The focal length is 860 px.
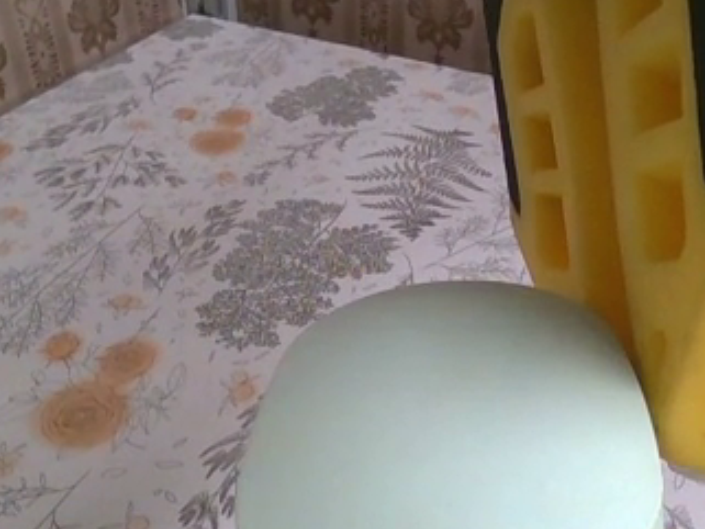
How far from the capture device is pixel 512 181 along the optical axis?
0.412 feet

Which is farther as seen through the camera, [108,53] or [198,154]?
[108,53]

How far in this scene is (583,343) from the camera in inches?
3.53

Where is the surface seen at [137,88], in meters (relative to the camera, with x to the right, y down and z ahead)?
(-0.178, -0.146, 0.739)

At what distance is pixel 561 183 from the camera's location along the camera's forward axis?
0.361 feet

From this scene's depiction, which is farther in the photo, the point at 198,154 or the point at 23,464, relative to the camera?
the point at 198,154

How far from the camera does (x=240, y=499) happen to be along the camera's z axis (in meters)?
0.076

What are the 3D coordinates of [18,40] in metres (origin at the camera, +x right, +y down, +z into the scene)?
(-0.276, -0.186, 0.746)

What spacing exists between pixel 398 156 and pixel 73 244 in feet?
0.777

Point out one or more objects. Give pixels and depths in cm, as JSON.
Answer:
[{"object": "shut case", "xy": [451, 499], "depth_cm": 7.0}]

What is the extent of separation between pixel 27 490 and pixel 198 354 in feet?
0.363

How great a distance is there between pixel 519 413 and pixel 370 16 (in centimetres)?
82.6

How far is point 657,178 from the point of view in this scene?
8.5cm

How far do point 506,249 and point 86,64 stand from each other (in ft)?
1.557

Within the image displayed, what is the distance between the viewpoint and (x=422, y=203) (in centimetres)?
59.1

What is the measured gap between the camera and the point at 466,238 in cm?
55.5

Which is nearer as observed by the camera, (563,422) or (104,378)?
(563,422)

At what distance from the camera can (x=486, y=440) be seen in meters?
0.076
